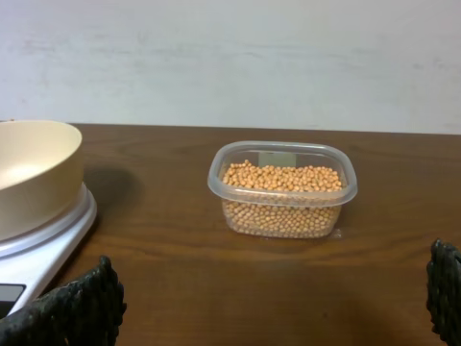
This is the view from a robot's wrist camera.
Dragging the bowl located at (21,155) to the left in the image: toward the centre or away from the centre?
away from the centre
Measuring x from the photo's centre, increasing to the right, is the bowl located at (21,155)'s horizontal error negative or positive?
negative
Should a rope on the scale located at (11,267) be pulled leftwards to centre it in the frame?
no
